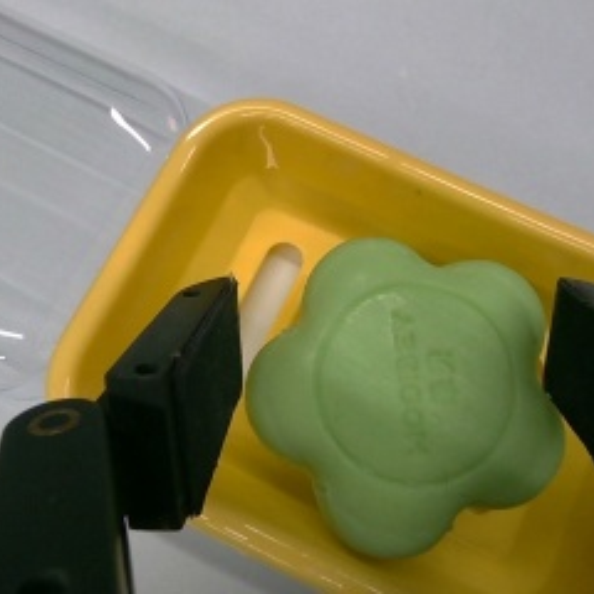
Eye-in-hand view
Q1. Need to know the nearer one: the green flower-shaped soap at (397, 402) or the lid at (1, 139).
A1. The green flower-shaped soap

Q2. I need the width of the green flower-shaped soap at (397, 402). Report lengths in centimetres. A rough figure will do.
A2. 6 centimetres

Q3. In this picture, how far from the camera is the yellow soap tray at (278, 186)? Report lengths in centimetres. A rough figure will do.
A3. 14 centimetres

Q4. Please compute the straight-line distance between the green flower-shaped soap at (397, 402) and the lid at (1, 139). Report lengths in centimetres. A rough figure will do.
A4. 15 centimetres

